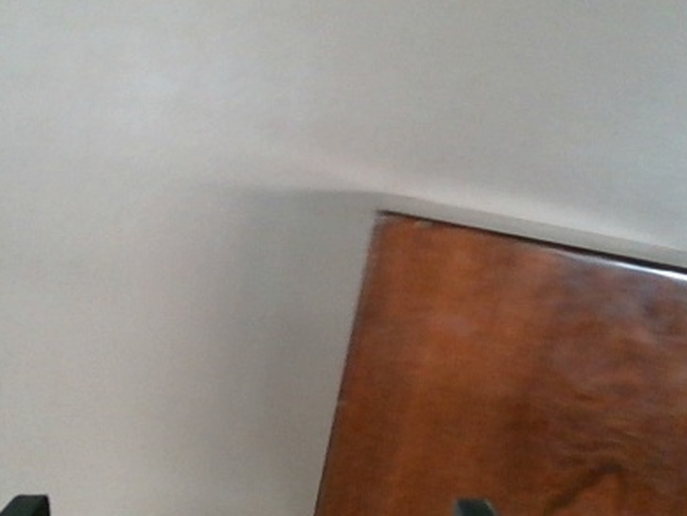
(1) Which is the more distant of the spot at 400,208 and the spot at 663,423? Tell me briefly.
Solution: The spot at 400,208, I'd say.
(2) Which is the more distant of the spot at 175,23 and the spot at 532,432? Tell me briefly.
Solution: The spot at 175,23, I'd say.
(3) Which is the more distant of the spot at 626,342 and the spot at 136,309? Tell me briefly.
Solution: The spot at 136,309, I'd say.
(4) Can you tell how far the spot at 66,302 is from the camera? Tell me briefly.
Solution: Its depth is about 62.0 centimetres.
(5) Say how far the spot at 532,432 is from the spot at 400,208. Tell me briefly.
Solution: About 24.8 centimetres apart.
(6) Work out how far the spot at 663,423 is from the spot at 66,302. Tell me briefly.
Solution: About 49.7 centimetres.
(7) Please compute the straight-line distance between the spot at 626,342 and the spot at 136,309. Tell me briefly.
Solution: Roughly 41.7 centimetres in a straight line.
